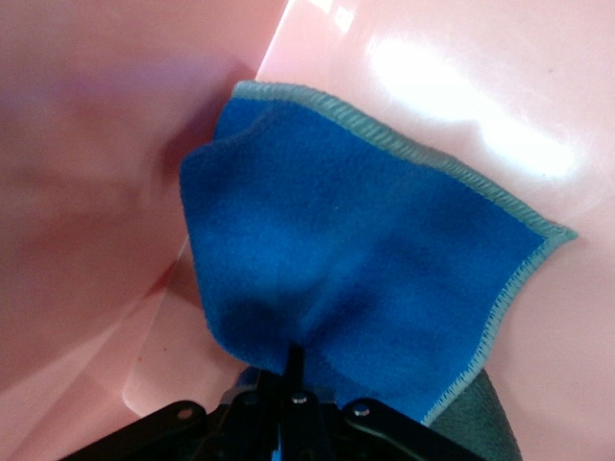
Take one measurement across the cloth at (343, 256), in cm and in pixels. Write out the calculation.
Real size ~ 13.8 cm
Edges: (185, 160), (491, 347)
Apparent size = sqrt((491 - 185)**2 + (347 - 160)**2) = 359 px
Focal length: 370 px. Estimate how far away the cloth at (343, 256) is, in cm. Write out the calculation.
Distance from the camera = focal length * real size / apparent size = 370 * 13.8 / 359 = 14.2 cm
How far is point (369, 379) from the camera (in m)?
0.145
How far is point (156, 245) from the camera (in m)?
0.163
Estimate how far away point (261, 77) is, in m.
0.153
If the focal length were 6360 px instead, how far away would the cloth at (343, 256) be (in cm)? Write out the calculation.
Distance from the camera = focal length * real size / apparent size = 6360 * 13.8 / 359 = 244.5 cm
